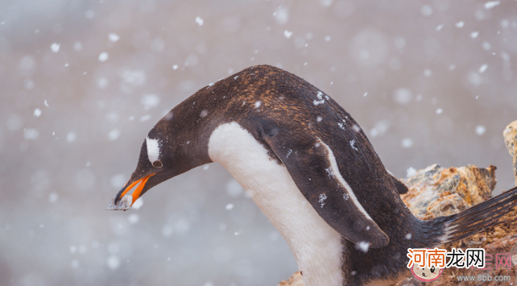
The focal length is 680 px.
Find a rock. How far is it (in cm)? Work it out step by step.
Position in the image: (448, 189)
Opposite edges: (402, 199), (495, 180)
Size in the image = √((495 − 402)² + (199 − 180)²) = 95 px
Physical size ≈ 16.0 cm
Distance from the camera = focal length × physical size / size in the image = 680 × 16.0 / 95 = 114.5 cm
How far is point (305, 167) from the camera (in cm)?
78.9
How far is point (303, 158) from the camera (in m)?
0.792
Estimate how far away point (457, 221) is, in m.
0.872
